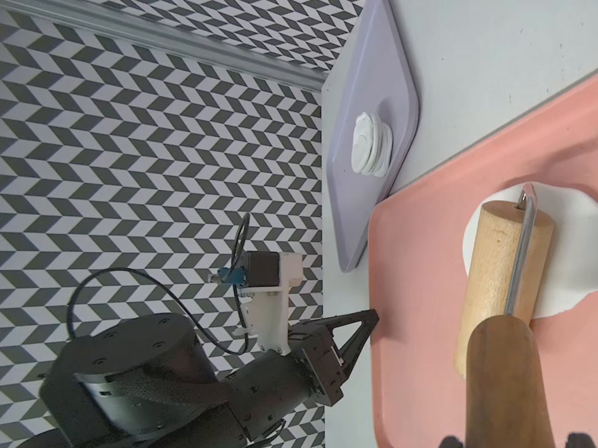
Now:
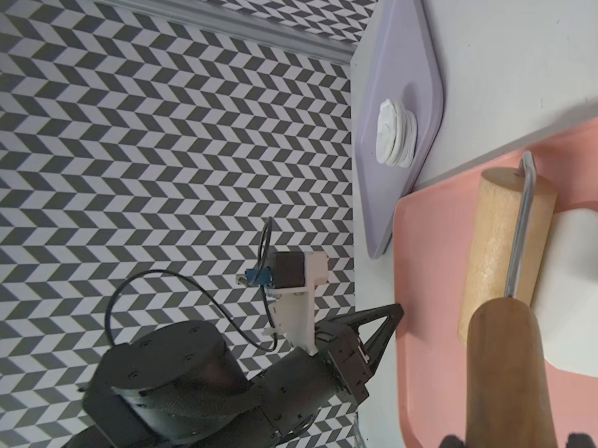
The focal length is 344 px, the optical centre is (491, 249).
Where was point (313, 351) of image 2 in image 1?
[285, 351]
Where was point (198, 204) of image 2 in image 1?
[154, 226]
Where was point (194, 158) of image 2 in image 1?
[153, 179]
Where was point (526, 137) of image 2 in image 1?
[499, 129]
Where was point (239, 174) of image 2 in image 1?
[203, 196]
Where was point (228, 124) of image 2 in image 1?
[192, 146]
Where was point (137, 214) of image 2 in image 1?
[84, 236]
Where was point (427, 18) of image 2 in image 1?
[402, 40]
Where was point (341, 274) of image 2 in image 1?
[308, 298]
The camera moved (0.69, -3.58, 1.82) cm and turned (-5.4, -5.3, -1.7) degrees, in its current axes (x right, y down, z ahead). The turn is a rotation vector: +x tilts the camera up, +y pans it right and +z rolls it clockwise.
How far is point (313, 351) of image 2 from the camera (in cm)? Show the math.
In image 1: (285, 351)
Lens distortion: small, but non-square pixels can throw off triangulation
Depth by eye ≈ 33.0 cm
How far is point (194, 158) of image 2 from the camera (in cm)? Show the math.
In image 1: (153, 179)
Lens distortion: small, but non-square pixels can throw off triangulation
Depth by eye ≈ 59.4 cm
